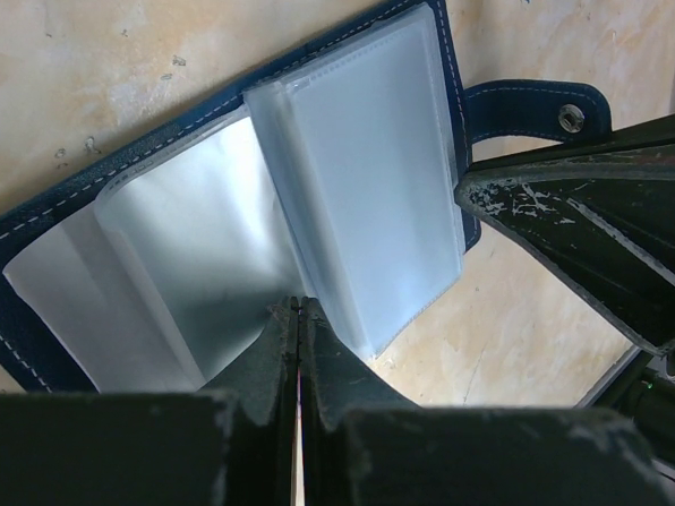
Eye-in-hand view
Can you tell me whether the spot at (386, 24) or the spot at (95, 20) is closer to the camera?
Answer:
The spot at (95, 20)
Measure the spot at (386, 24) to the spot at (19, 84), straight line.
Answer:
99 mm
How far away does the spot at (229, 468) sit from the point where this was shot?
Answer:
33 mm
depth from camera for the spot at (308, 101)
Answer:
123 mm
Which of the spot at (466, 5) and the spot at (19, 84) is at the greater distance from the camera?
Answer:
The spot at (466, 5)
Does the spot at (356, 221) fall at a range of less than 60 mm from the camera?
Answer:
Nope
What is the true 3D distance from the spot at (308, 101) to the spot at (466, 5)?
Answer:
85 mm
